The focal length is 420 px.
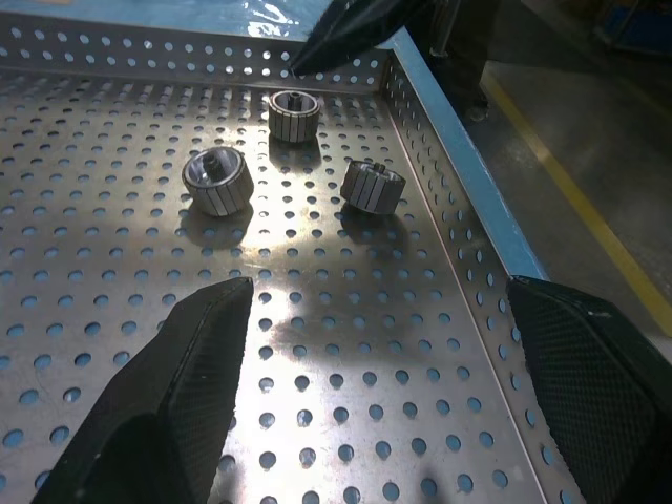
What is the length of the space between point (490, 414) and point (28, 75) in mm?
383

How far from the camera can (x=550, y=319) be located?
84mm

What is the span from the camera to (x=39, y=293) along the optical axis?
0.18m

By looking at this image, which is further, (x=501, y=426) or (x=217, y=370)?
(x=501, y=426)

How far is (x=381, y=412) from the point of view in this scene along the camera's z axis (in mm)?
167

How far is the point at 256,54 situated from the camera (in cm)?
32.6

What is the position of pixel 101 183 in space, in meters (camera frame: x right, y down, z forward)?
(-0.136, -0.041, 0.238)

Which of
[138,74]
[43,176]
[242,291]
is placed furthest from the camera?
[138,74]

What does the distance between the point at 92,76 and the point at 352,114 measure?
0.670 ft

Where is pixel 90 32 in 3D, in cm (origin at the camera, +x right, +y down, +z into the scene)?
(-18.1, -16.5, 30.1)

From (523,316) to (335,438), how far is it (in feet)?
0.31

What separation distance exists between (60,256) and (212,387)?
169 millimetres

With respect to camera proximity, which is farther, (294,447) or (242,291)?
(294,447)

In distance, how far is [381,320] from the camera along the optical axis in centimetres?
19.7

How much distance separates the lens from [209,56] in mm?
322

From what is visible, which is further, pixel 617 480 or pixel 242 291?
pixel 242 291

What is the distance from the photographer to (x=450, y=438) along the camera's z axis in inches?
6.48

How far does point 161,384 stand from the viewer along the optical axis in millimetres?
62

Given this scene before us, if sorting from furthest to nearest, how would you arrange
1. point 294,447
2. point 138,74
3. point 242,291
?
point 138,74 → point 294,447 → point 242,291

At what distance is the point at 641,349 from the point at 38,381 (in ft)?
0.63

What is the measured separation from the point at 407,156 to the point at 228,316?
0.806ft

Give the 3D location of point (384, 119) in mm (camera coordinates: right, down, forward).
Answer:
(41, -111, 337)

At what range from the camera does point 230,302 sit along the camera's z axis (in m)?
0.09
